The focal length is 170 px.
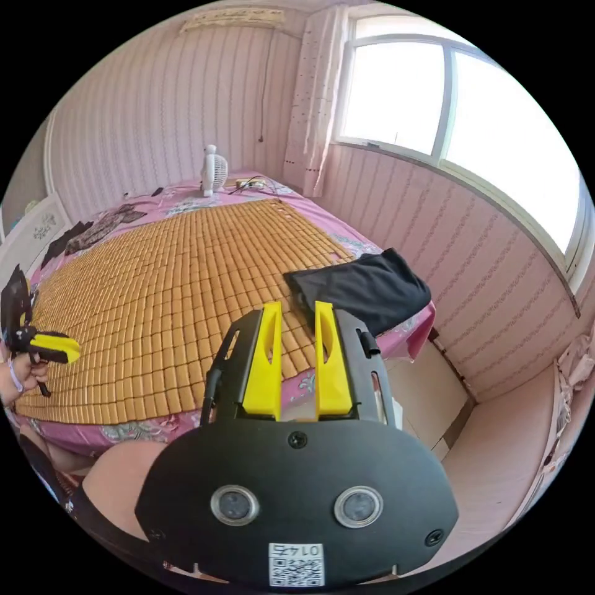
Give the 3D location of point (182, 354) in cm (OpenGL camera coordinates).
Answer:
(-18.4, -8.4, -24.5)

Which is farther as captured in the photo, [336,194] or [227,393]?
[336,194]

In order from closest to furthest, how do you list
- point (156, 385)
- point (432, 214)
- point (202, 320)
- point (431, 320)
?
point (156, 385) → point (202, 320) → point (431, 320) → point (432, 214)

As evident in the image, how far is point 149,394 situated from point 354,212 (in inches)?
55.98

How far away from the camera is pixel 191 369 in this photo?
0.758ft

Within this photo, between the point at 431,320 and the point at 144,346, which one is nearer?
the point at 144,346

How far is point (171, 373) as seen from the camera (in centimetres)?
22.0

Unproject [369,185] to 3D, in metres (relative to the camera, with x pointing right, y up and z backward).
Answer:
(0.489, 0.775, -0.935)

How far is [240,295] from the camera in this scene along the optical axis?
34.1 cm

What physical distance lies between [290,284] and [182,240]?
40.9 cm

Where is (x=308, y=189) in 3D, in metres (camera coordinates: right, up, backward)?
(0.118, 0.949, -1.281)

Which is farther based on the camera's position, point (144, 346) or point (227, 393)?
point (144, 346)

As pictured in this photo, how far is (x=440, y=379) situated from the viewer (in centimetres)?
78.0

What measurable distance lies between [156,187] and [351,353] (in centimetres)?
196.7

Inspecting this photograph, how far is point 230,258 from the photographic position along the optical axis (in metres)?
0.423

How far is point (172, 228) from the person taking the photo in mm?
533

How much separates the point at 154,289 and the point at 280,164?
1818 millimetres

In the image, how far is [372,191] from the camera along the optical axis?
938 mm

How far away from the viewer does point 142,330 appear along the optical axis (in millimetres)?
261

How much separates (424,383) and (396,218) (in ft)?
3.198

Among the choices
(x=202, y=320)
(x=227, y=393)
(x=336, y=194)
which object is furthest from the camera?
(x=336, y=194)

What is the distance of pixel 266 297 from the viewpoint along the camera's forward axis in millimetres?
344

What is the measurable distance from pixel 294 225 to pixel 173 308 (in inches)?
18.19
